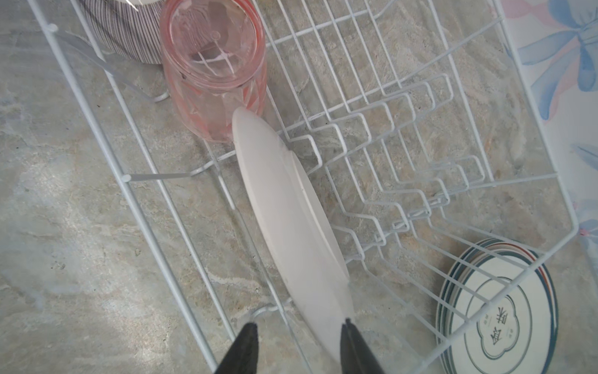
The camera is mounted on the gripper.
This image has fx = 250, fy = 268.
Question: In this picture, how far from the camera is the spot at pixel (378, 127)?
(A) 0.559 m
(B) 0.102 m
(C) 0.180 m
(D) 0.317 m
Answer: D

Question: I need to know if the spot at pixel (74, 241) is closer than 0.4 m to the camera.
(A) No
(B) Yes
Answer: B

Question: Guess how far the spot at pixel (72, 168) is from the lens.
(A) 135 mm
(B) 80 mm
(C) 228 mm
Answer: C

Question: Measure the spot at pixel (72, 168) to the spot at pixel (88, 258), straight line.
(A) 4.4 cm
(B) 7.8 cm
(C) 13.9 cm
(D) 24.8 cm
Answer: B

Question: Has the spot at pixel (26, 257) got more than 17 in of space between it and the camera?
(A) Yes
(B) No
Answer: B

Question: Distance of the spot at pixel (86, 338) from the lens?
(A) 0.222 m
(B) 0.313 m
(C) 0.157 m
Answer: A

